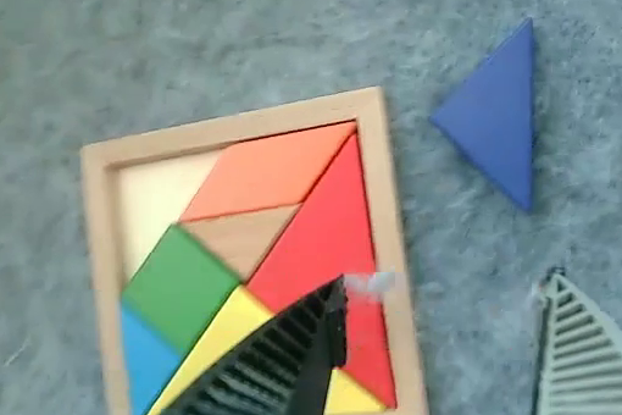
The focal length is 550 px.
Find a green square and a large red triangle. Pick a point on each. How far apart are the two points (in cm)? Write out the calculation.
Green square: pixel (182, 286), depth ≈ 20.6 cm
Large red triangle: pixel (325, 243), depth ≈ 19.5 cm
Difference in the image plane ≈ 5.7 cm
Depth difference = 20.6 - 19.5 = 1.1 cm
Straight-line distance = √(difference in the image plane² + depth difference²) = √(5.7² + 1.1²) = 5.8 cm
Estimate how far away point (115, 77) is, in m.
0.225
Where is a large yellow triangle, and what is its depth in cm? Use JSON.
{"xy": [242, 314], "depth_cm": 20.0}
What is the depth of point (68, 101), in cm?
22.9
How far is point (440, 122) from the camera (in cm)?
18.7
